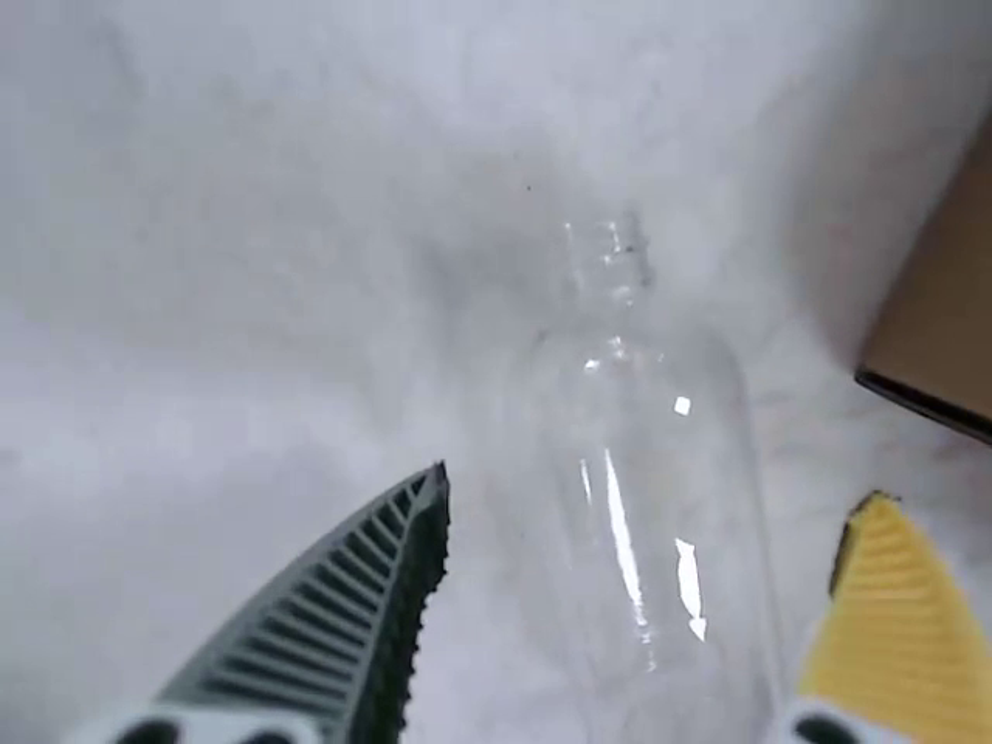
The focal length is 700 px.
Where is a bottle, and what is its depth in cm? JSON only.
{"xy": [628, 434], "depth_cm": 15.3}
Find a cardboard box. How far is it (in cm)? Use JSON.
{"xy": [927, 349], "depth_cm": 13.5}
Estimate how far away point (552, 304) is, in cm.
14.5
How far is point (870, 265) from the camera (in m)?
0.152
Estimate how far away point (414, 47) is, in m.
0.132
